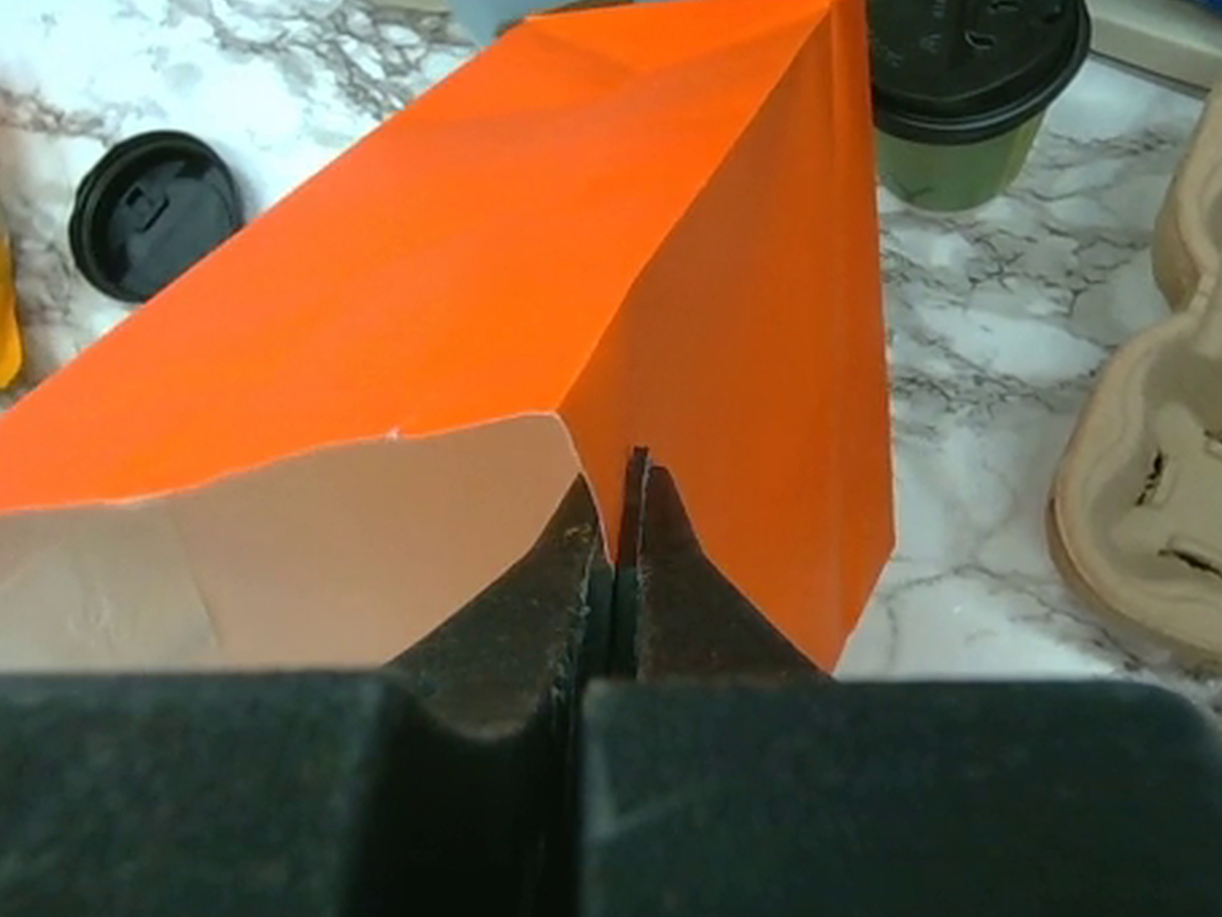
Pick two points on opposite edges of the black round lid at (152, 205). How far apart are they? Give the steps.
True span ≈ 8.8 cm
Edges: (78, 263), (217, 156)
Span in the image = √((217 - 78)² + (263 - 156)²) = 175 px
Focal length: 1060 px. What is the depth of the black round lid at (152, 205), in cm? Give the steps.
Distance from the camera = focal length · true span / span in the image = 1060 · 8.8 / 175 = 53.3 cm
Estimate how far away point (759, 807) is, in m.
0.031
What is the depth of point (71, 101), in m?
0.596
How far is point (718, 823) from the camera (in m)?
0.031
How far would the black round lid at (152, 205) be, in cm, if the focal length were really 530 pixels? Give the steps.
Distance from the camera = focal length · true span / span in the image = 530 · 8.8 / 175 = 26.7 cm
